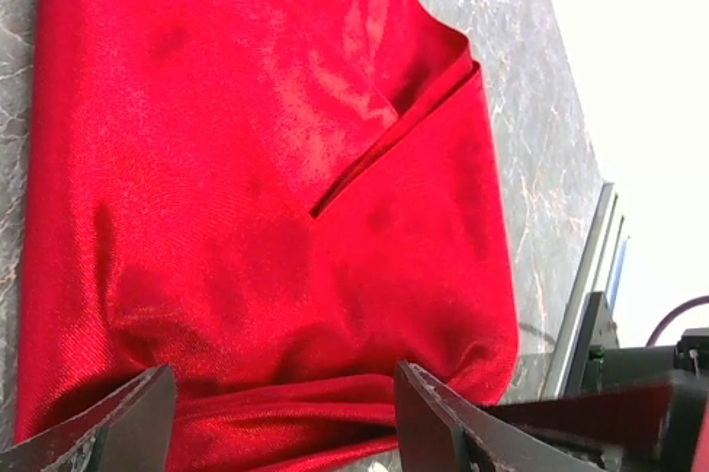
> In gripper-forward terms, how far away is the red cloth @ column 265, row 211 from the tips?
65 mm.
